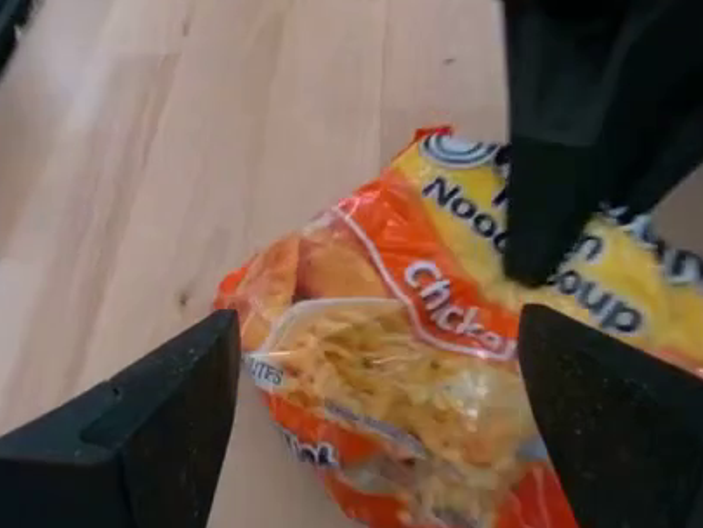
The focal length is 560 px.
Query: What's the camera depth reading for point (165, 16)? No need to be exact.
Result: about 0.27 m
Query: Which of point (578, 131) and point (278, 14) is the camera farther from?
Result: point (278, 14)
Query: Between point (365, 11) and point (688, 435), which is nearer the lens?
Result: point (688, 435)
